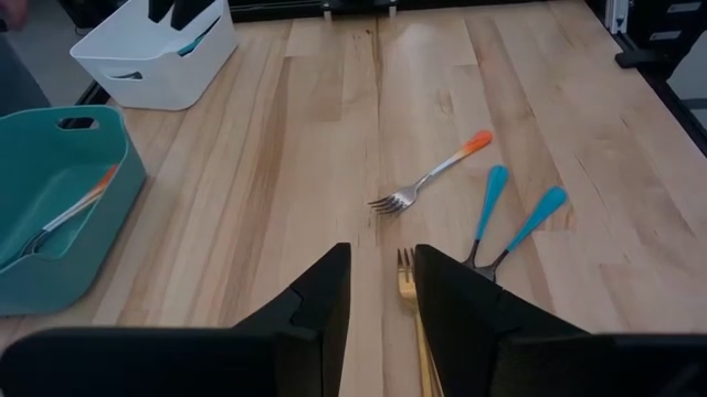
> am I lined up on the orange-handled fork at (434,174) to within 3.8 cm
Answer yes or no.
No.
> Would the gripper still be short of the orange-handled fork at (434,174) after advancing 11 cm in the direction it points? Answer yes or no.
Yes.
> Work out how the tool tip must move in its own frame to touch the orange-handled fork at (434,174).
7.2 cm right, then 4.6 cm down, then 26.7 cm forward.
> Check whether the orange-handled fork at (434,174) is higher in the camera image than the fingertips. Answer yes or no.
Yes.
